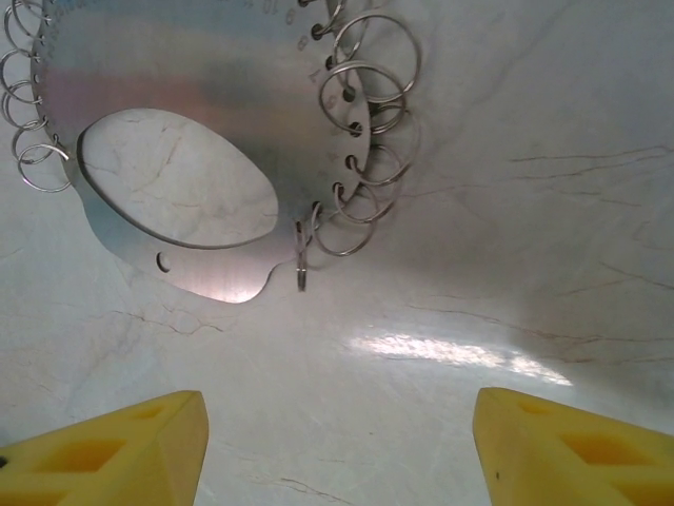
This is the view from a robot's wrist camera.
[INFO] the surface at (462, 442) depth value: 4.8 inches
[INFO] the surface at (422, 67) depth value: 4.2 inches
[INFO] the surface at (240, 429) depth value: 6.9 inches
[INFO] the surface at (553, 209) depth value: 3.9 inches
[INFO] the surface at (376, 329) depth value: 5.1 inches
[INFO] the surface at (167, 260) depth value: 6.9 inches
